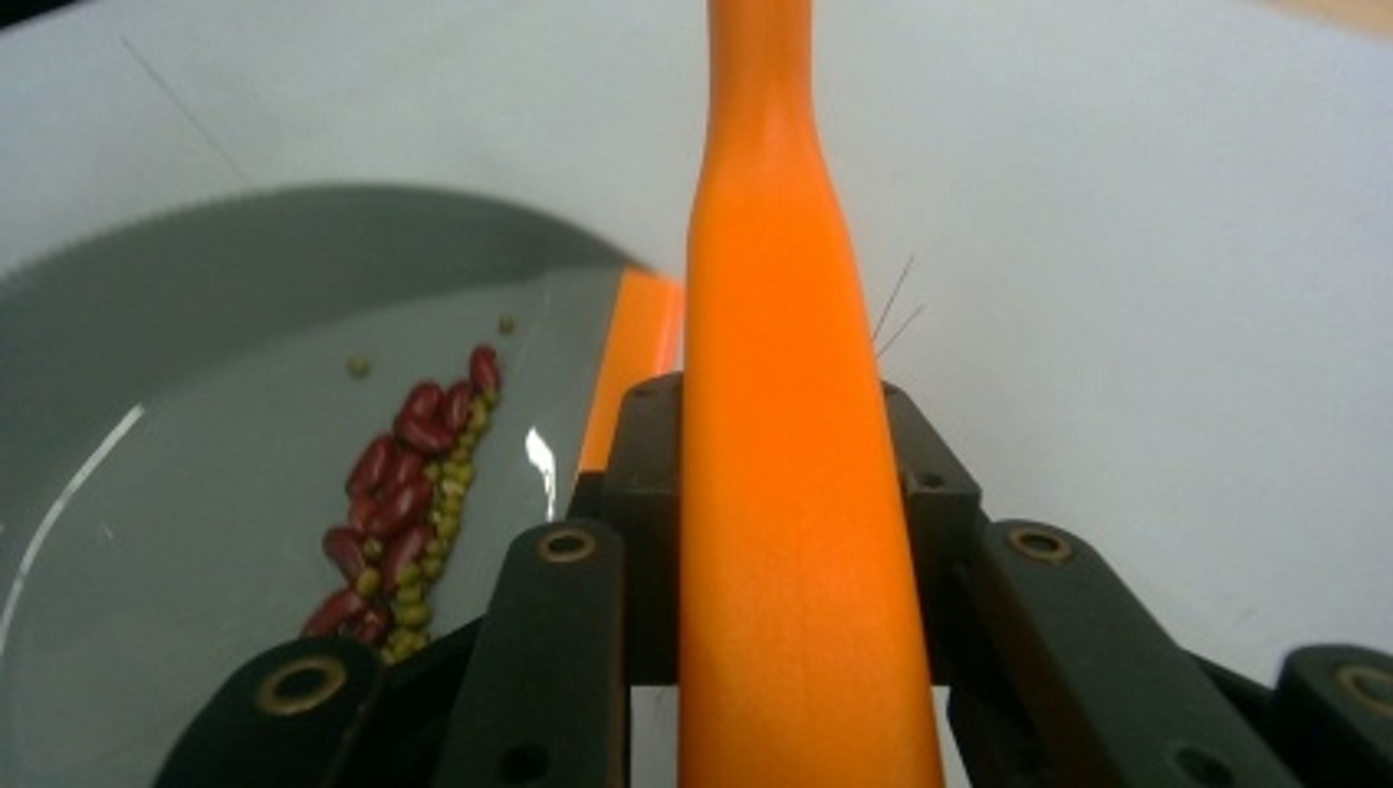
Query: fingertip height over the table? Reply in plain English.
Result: To bring its tips level with the table, the hand must descend 0.047 m.
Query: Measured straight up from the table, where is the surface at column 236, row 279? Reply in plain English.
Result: The surface at column 236, row 279 is 0.022 m above the table.
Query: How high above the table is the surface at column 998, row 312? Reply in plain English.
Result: Measured up from the table, the surface at column 998, row 312 is at 0.000 m.
